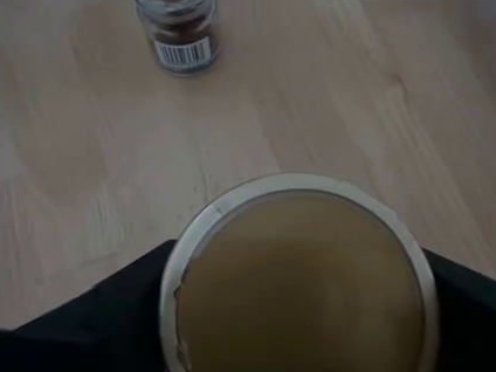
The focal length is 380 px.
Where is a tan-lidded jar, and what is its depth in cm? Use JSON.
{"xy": [176, 1], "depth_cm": 16.8}
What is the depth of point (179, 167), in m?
0.20
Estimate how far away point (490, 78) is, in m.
0.22
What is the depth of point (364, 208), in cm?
8.2
